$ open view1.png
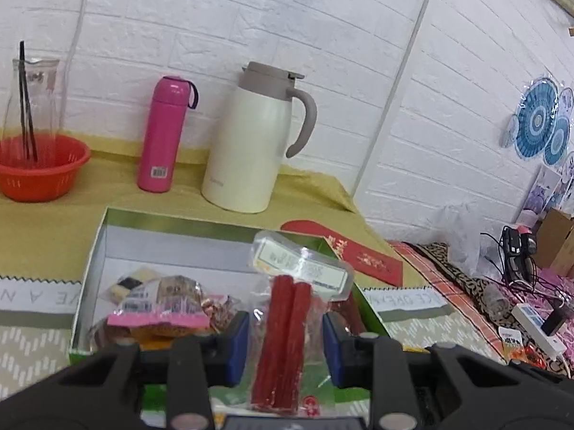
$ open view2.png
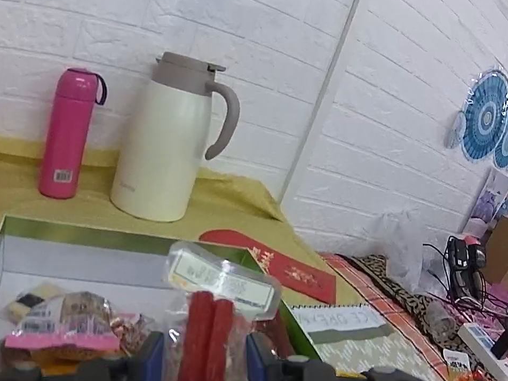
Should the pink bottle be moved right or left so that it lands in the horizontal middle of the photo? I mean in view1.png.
right
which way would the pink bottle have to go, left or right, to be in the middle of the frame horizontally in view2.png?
right
